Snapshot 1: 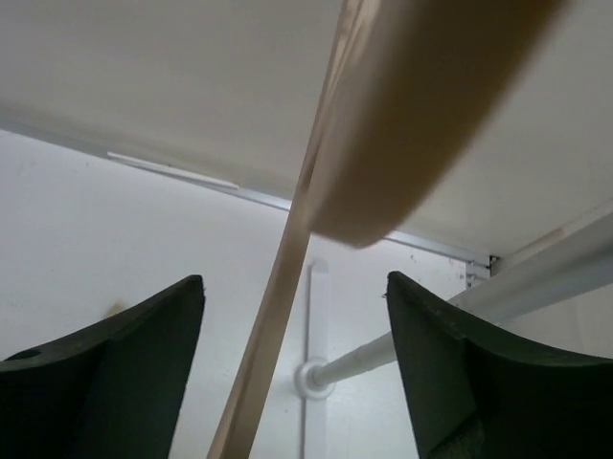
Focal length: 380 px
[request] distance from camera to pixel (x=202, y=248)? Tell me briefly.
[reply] The distance between the lens and pixel (x=202, y=248) is 62.4 centimetres.
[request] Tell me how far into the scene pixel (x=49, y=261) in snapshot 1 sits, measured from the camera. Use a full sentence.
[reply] From the lens, pixel (x=49, y=261) in snapshot 1 is about 56.3 centimetres away.
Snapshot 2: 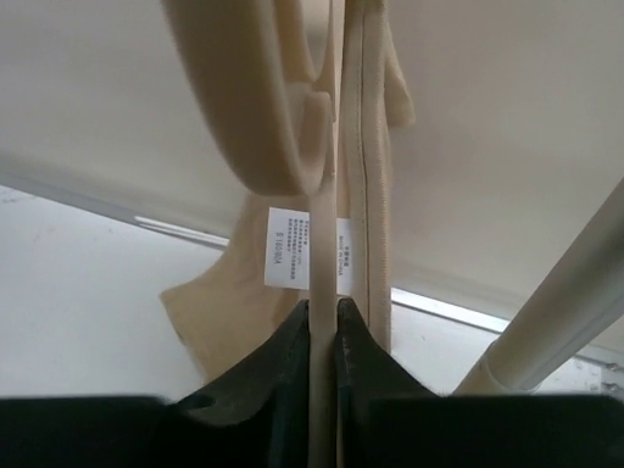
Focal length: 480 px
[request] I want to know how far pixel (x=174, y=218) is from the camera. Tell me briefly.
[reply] The depth of pixel (x=174, y=218) is 73.0 centimetres.
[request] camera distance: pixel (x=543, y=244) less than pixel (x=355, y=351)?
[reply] No
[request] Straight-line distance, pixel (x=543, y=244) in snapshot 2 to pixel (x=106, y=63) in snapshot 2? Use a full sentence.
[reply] Measured point to point, pixel (x=543, y=244) in snapshot 2 and pixel (x=106, y=63) in snapshot 2 are 50.6 centimetres apart.
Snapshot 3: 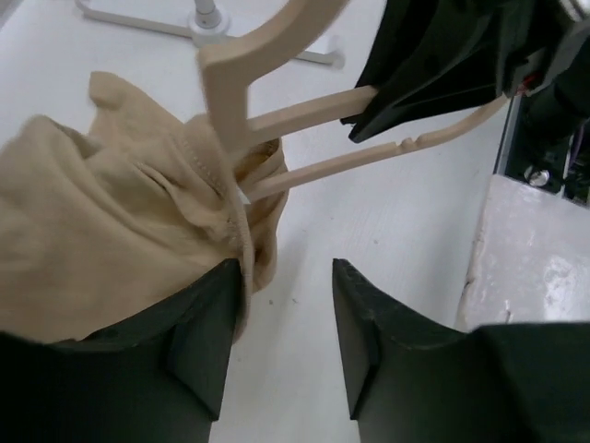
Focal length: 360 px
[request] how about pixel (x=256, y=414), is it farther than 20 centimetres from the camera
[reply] Yes
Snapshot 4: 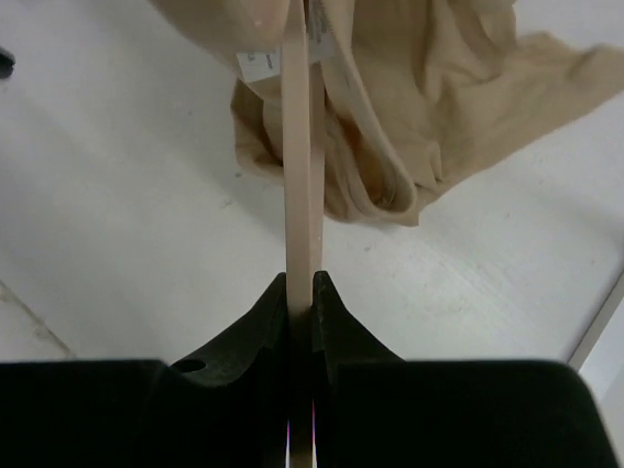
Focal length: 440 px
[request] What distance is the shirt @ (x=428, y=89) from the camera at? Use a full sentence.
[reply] As far as I can tell, the shirt @ (x=428, y=89) is 36.8 centimetres from the camera.
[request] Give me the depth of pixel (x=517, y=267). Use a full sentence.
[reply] The estimated depth of pixel (x=517, y=267) from the camera is 38.0 centimetres.
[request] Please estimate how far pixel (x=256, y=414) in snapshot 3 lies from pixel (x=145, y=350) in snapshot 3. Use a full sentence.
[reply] The Euclidean distance from pixel (x=256, y=414) in snapshot 3 to pixel (x=145, y=350) in snapshot 3 measures 36.3 centimetres.
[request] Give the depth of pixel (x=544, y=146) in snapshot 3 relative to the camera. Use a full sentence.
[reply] In camera coordinates, pixel (x=544, y=146) in snapshot 3 has a depth of 47.1 centimetres.
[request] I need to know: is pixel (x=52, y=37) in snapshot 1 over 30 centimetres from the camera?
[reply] Yes
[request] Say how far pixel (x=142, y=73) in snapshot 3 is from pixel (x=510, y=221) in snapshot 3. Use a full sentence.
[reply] The direct distance between pixel (x=142, y=73) in snapshot 3 and pixel (x=510, y=221) in snapshot 3 works out to 51.6 centimetres.
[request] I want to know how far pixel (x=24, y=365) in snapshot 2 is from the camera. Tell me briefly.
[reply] The depth of pixel (x=24, y=365) in snapshot 2 is 60.2 centimetres.
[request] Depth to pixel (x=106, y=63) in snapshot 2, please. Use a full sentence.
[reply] The z-distance from the camera to pixel (x=106, y=63) in snapshot 2 is 51.9 centimetres.
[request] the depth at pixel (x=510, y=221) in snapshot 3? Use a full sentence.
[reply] The camera sees pixel (x=510, y=221) in snapshot 3 at a depth of 44.6 centimetres.
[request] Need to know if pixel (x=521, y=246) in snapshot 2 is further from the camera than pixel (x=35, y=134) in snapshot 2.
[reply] No
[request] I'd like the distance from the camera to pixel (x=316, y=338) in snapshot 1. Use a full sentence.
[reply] Pixel (x=316, y=338) in snapshot 1 has a depth from the camera of 58.3 centimetres.
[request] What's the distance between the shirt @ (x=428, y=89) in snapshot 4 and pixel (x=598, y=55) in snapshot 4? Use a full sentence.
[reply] The 3D distance between the shirt @ (x=428, y=89) in snapshot 4 and pixel (x=598, y=55) in snapshot 4 comes to 16.3 centimetres.
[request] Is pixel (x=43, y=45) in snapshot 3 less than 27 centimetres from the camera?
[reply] No
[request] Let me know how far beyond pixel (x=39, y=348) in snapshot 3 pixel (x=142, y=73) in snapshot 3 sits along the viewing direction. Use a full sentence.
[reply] The depth of pixel (x=142, y=73) in snapshot 3 minus the depth of pixel (x=39, y=348) in snapshot 3 comes out to 44.3 centimetres.
